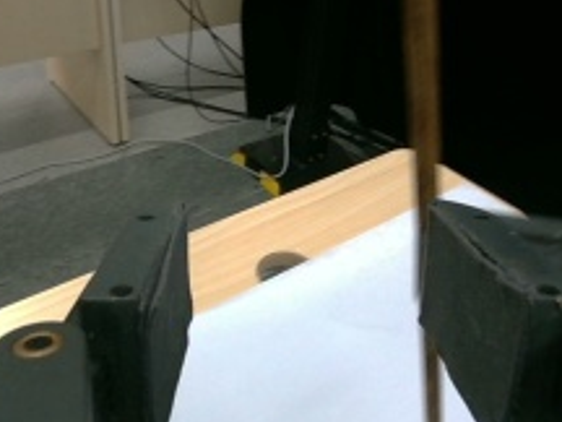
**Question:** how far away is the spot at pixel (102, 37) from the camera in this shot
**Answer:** 157.5 centimetres

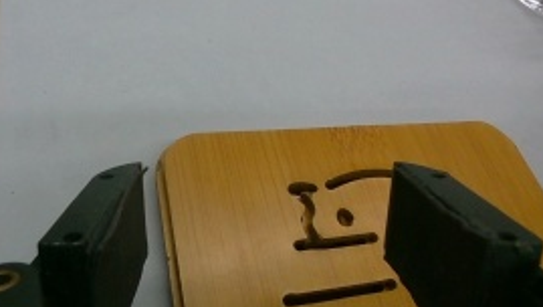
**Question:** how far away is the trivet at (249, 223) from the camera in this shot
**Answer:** 13.4 centimetres

